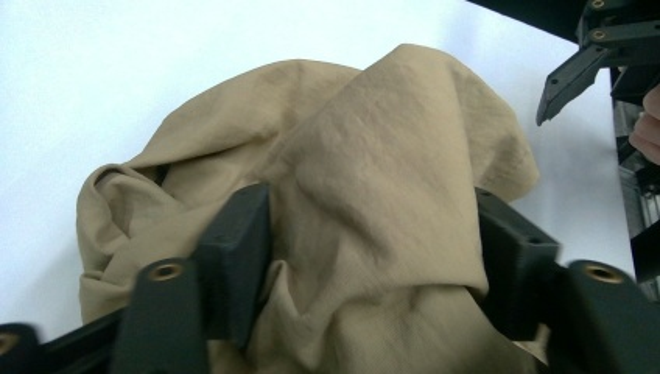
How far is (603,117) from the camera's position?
1.038ft

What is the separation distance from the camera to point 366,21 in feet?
1.05

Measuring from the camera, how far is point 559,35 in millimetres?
387

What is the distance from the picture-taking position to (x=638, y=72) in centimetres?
17.9

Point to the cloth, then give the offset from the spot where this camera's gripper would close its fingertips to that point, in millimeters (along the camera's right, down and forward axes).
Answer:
(374, 156), offset (1, -14, -29)

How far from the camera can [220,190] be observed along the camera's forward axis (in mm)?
144

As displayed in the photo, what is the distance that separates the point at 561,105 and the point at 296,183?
0.16 m

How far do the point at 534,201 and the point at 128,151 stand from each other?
28.5 cm

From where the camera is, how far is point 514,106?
0.30m

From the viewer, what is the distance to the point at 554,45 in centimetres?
35.8

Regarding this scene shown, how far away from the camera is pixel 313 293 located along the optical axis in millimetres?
77

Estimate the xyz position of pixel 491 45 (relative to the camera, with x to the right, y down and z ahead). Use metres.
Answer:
(0.164, -0.141, 0.337)

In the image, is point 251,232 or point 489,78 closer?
point 251,232

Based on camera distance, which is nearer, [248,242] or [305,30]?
[248,242]

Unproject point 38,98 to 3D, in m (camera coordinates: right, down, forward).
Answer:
(-0.187, -0.056, 0.215)

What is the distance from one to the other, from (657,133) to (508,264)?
0.22 metres

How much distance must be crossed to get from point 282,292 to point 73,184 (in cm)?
17.9

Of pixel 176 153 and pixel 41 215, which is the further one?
pixel 41 215
